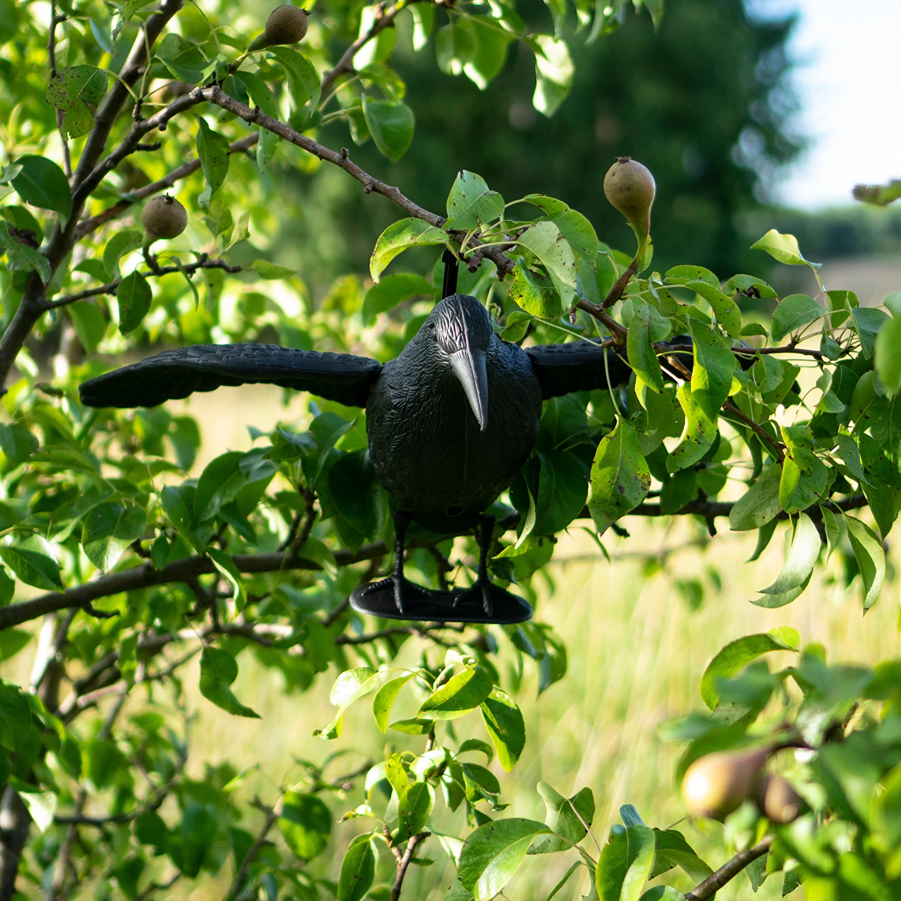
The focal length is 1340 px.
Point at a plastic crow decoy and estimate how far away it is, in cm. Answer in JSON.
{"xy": [409, 426], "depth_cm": 84.5}
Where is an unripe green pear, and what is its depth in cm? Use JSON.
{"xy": [632, 193], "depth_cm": 78.4}
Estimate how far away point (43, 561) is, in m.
0.943
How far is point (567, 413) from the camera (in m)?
0.959
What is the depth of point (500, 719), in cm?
83.6
